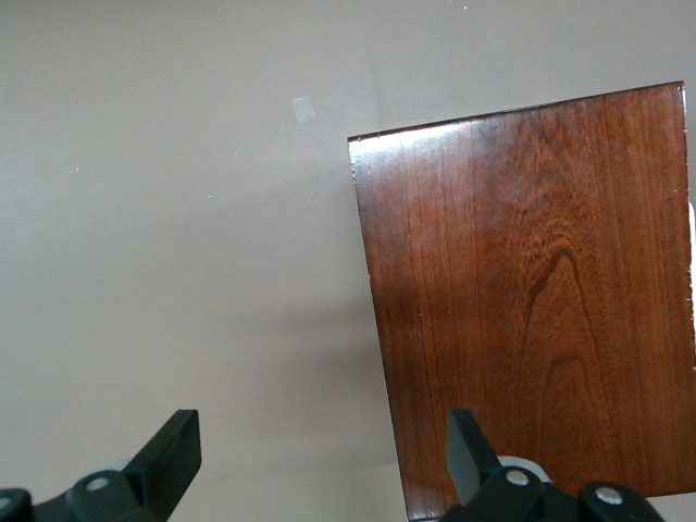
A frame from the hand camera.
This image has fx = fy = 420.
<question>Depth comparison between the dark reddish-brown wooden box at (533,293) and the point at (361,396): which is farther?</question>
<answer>The point at (361,396) is the farther one.</answer>
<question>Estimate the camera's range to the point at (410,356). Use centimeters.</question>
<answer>That's 35.6 cm.</answer>
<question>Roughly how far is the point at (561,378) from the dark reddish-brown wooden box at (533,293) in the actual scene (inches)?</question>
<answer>About 3.1 in apart.</answer>
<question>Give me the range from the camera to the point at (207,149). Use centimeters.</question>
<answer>The point at (207,149) sits about 54.7 cm away.</answer>
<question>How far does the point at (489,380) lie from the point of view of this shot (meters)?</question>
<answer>0.356 m from the camera.</answer>
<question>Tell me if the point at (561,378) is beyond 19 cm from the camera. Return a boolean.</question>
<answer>True</answer>
